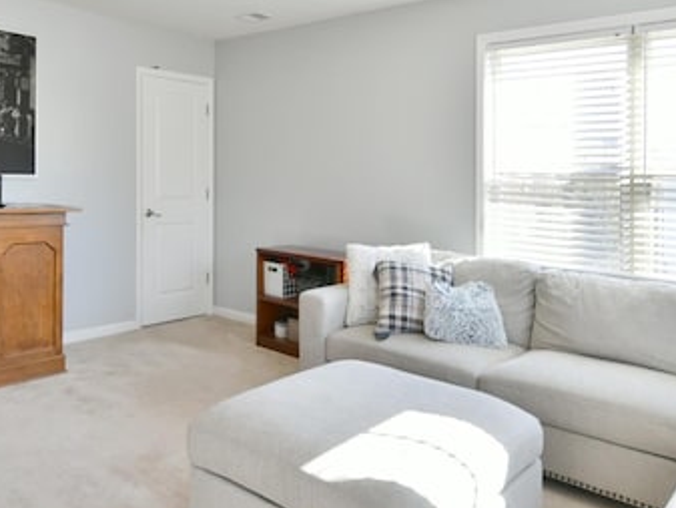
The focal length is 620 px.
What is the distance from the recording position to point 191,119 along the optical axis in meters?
5.34

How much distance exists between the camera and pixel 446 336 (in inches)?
124

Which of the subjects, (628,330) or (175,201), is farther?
(175,201)

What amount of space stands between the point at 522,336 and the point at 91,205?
331 cm

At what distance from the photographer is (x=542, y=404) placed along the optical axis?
103 inches

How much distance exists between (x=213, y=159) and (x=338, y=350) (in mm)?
2824

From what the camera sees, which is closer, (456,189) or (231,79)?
(456,189)

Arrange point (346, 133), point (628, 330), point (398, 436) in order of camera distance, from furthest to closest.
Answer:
1. point (346, 133)
2. point (628, 330)
3. point (398, 436)

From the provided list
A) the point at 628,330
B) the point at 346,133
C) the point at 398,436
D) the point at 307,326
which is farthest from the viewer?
the point at 346,133

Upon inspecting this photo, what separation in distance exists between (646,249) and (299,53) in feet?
9.63

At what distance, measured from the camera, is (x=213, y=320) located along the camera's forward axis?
5.48 m

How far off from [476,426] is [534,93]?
7.81ft

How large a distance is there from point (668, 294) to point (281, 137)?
316cm

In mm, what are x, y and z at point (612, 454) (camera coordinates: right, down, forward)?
(1060, 770, 2451)

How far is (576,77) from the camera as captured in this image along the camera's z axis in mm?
3546

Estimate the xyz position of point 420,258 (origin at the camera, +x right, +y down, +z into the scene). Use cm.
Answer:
(46, 2, 351)

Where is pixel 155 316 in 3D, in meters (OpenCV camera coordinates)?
(-1.55, 0.52, 5.22)

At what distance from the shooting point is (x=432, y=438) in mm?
1933

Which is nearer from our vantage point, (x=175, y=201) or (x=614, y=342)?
(x=614, y=342)

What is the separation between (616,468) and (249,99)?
3.99 m

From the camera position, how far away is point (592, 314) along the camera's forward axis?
2996 millimetres

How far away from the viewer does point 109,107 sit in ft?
15.6

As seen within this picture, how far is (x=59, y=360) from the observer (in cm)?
398
